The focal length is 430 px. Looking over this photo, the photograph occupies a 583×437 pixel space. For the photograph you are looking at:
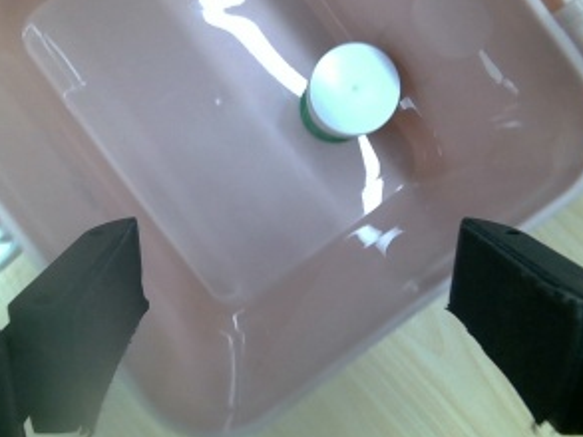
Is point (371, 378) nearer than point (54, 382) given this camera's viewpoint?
No

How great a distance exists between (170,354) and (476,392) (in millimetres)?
197

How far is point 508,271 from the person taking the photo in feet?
0.267

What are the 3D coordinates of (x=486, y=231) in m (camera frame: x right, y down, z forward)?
(0.039, 0.003, 0.090)

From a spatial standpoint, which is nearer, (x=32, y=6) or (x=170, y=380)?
(x=170, y=380)

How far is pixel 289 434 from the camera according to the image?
0.258 meters

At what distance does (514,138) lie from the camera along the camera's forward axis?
16.8 cm

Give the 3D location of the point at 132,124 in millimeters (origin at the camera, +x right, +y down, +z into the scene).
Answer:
(-90, -54, 238)

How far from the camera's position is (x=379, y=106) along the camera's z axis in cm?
19.3

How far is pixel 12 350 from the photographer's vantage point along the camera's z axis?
0.203 ft

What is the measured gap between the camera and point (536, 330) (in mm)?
76

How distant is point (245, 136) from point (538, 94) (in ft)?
0.473

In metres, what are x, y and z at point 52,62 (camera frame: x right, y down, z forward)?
(-0.134, -0.088, 0.232)

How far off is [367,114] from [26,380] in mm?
165

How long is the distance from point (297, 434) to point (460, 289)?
7.89 inches

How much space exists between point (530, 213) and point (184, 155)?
17.4 cm

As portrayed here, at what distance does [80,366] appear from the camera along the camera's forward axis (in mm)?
66

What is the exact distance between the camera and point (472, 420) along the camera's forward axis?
267mm

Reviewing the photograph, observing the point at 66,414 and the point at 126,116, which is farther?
the point at 126,116

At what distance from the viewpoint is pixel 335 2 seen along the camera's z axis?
240mm

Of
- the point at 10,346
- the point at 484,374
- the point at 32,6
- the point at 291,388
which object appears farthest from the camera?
the point at 484,374

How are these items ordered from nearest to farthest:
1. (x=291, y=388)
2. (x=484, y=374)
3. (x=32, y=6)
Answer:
(x=291, y=388)
(x=32, y=6)
(x=484, y=374)

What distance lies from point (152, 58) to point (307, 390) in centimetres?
19.7
